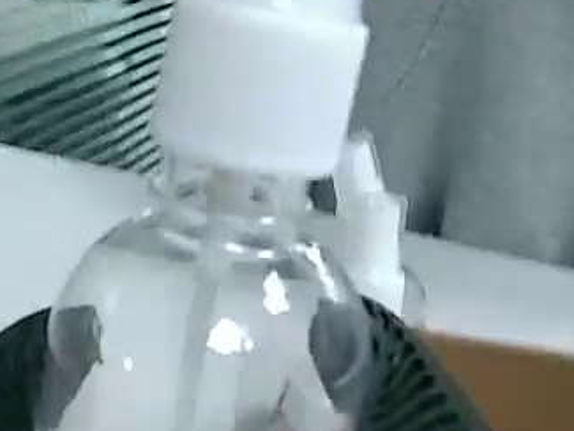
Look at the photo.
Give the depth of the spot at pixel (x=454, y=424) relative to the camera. Around 0.097 m
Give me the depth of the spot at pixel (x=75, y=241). Around 0.542 m
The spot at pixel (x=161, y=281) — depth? Around 0.100 m
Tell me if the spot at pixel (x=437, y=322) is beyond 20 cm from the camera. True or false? True
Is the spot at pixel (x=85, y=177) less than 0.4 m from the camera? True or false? False
